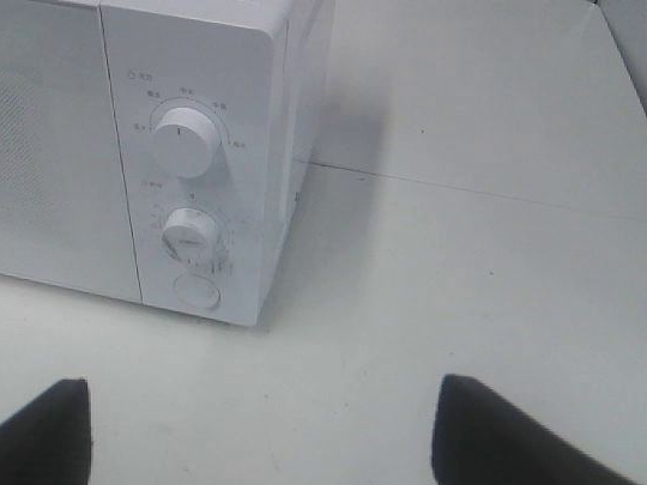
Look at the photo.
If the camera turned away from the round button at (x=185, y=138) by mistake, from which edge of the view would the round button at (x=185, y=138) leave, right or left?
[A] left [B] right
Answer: [A] left
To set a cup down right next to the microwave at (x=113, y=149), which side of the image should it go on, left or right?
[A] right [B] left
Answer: [B] left
